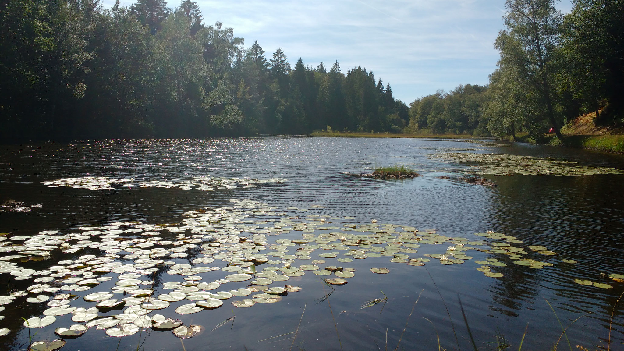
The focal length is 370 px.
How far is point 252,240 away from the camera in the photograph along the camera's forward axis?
7.48 meters

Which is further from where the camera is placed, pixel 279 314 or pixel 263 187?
pixel 263 187

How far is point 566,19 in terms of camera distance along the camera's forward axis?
4066 centimetres

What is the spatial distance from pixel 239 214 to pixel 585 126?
167 feet

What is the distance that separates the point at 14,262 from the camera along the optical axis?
5867 millimetres

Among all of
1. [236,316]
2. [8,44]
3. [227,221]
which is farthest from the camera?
[8,44]

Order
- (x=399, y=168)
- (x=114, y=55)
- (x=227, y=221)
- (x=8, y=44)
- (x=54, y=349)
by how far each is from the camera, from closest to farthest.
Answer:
(x=54, y=349)
(x=227, y=221)
(x=399, y=168)
(x=8, y=44)
(x=114, y=55)

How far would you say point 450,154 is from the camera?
34688mm

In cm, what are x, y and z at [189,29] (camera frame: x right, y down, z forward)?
(-2300, -2727, 6938)

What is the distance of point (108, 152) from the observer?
92.4 ft

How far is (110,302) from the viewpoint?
15.2 feet

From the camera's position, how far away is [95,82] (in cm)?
4412

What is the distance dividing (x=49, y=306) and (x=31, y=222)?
5.04 meters

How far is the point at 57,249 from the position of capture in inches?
260

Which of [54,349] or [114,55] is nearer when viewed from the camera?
[54,349]

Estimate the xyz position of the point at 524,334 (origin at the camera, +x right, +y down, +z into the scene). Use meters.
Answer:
(2.46, 1.84, 4.29)

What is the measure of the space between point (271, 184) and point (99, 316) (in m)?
11.3

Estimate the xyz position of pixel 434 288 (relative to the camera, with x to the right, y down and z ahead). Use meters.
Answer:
(1.83, 1.69, 5.56)

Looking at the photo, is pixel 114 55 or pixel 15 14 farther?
pixel 114 55

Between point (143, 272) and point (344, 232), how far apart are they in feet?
14.0

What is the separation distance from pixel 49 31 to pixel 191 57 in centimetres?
2590

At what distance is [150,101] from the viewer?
178 ft

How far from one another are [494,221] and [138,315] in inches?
345
